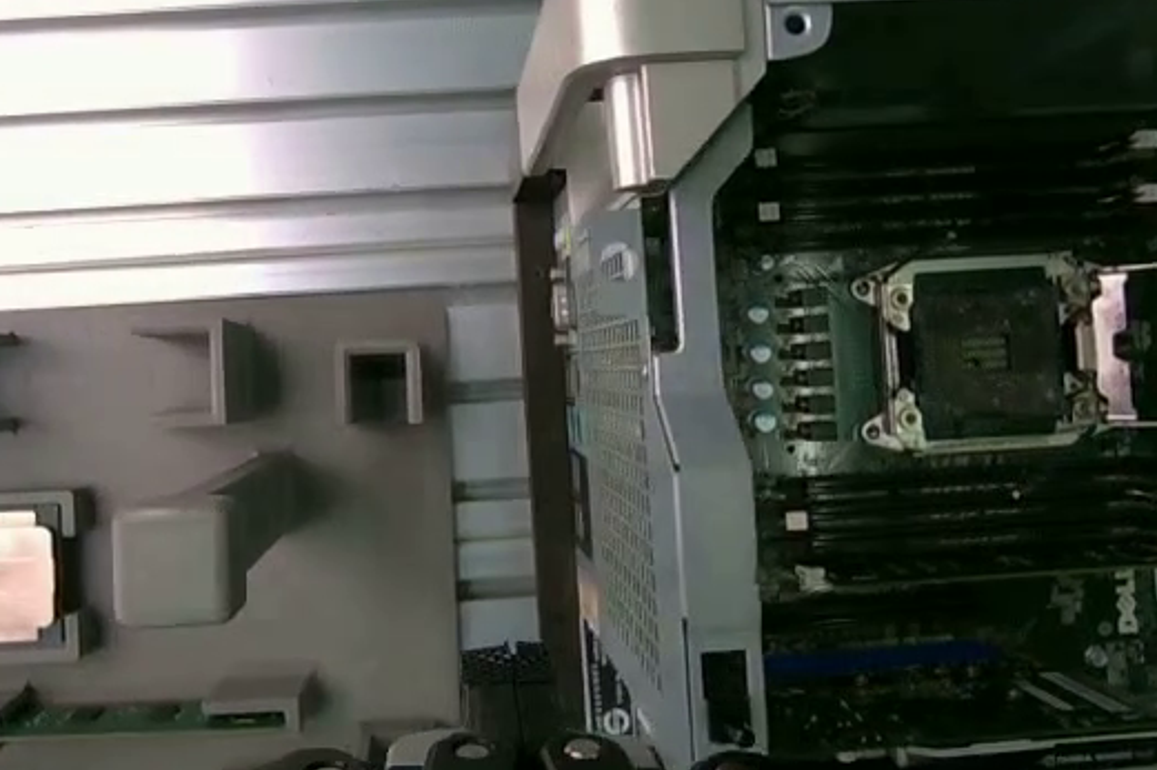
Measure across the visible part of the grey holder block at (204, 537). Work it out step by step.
True span: about 3.0 cm
Endpoints: (186, 494), (235, 611)
Span in pixels = sqrt((235 - 186)^2 + (611 - 494)^2) = 127 px
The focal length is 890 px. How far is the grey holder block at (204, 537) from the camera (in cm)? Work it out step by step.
Depth = focal length * true span / span in pixels = 890 * 3.0 / 127 = 21.0 cm
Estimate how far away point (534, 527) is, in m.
0.342
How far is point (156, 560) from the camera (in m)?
0.209
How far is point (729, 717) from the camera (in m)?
0.187
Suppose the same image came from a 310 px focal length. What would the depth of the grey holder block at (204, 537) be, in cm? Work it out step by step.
Depth = focal length * true span / span in pixels = 310 * 3.0 / 127 = 7.3 cm
